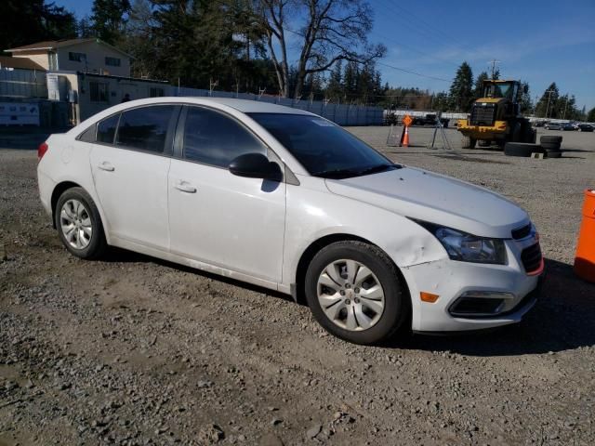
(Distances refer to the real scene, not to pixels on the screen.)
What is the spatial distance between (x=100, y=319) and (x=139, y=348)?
0.59 meters

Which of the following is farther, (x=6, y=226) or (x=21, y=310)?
(x=6, y=226)

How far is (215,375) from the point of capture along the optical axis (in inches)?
119

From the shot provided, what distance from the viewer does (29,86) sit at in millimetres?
27828

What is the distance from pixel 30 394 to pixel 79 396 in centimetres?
27

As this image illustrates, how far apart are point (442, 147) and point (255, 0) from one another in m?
34.0

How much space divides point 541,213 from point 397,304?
6.15 metres

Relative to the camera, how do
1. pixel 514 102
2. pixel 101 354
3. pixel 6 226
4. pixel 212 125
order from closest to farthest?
pixel 101 354, pixel 212 125, pixel 6 226, pixel 514 102

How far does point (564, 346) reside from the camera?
3.61 m

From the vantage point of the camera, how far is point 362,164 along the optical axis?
4.25m

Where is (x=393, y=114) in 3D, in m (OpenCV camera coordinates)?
(13.51, -15.21, 69.62)

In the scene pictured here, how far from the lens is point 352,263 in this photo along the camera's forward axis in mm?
3342

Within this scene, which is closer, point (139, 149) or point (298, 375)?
point (298, 375)

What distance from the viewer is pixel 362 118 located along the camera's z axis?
59.7m

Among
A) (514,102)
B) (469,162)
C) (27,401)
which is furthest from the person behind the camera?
(514,102)

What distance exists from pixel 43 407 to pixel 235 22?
5352 centimetres

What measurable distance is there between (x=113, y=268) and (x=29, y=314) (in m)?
1.07

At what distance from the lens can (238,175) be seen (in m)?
3.66

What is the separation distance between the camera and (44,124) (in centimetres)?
2364

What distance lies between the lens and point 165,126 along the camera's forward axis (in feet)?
14.3

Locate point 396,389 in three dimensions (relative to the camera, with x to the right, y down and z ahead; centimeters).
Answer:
(59, 100, 296)

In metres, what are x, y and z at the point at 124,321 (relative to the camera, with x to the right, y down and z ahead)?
(-1.28, 0.73, 3.67)
